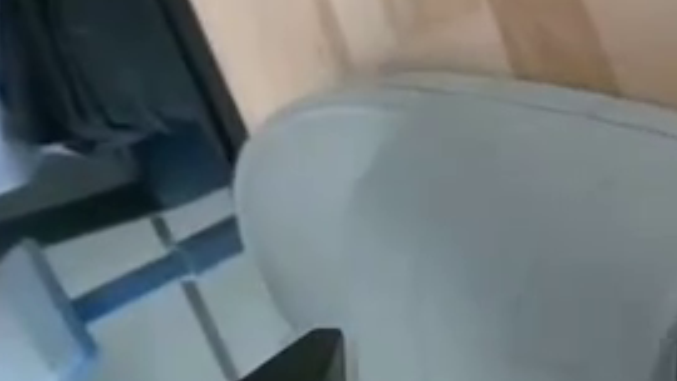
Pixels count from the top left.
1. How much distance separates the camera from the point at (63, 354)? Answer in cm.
around 58.2 cm
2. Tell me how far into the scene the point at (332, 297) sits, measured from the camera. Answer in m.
around 0.165 m
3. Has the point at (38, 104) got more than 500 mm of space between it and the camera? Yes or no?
yes
